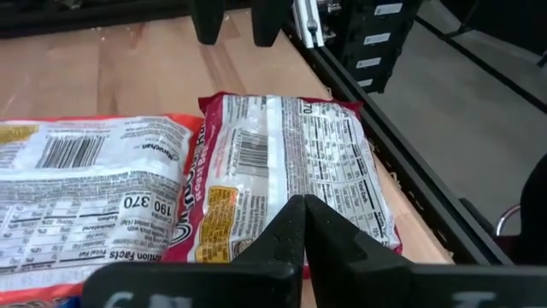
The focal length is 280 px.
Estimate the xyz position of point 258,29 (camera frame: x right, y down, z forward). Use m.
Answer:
(-0.010, -0.070, 0.151)

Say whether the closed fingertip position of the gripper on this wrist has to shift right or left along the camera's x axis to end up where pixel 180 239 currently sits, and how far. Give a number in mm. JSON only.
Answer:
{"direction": "left", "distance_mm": 53}

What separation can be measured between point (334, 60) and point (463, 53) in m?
2.10

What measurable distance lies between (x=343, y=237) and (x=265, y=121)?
104 millimetres

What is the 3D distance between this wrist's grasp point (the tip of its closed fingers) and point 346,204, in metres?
0.04

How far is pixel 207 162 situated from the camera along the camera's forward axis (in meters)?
0.14

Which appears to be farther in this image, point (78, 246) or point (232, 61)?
point (232, 61)

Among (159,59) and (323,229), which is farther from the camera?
(159,59)

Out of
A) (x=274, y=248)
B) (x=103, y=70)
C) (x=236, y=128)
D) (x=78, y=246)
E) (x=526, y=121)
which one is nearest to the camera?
(x=274, y=248)

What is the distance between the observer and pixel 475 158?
4.237ft

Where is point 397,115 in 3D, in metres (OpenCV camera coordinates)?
(0.634, -0.219, 1.445)

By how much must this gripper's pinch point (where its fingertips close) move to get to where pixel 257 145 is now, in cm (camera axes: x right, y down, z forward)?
(-2.0, -2.5, 3.9)

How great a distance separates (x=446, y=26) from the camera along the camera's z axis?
2083mm

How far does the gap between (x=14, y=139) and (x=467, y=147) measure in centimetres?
159.7

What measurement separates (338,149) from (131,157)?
11.7 centimetres

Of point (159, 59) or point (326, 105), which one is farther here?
point (159, 59)

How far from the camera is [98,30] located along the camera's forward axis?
0.29 meters

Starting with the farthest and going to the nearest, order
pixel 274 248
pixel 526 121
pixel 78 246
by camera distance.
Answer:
pixel 526 121 → pixel 78 246 → pixel 274 248

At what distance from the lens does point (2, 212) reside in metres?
0.13

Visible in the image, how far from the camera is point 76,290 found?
113 mm

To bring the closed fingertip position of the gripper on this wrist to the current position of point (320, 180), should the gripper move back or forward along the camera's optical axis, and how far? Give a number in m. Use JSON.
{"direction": "forward", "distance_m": 0.031}

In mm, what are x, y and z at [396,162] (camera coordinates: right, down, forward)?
(86, 4, 197)

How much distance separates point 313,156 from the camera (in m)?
0.15

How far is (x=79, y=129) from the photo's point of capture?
167 millimetres

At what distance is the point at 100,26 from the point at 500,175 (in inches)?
60.75

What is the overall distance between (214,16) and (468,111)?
172.3 centimetres

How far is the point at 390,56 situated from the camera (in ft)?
1.53
